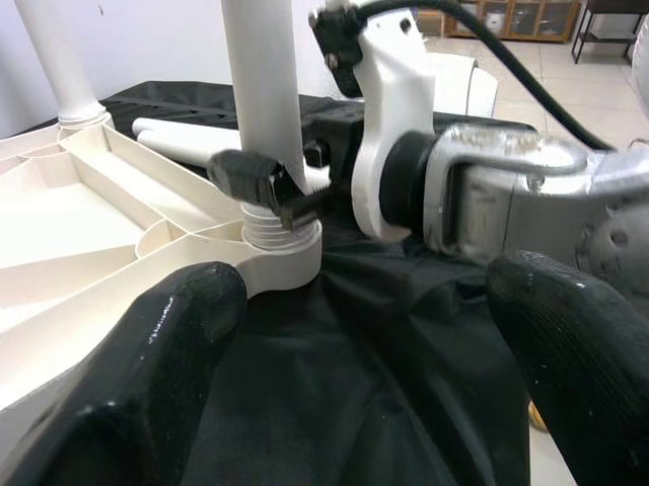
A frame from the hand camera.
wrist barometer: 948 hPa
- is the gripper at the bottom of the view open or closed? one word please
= open
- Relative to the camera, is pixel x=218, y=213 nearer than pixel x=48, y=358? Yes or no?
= No.
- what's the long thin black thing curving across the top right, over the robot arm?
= it's a black cable.
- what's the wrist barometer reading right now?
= the wrist barometer reads 948 hPa.
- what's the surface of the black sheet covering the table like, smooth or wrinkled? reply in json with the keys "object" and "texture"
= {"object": "black sheet", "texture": "wrinkled"}
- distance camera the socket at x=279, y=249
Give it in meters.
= 0.253
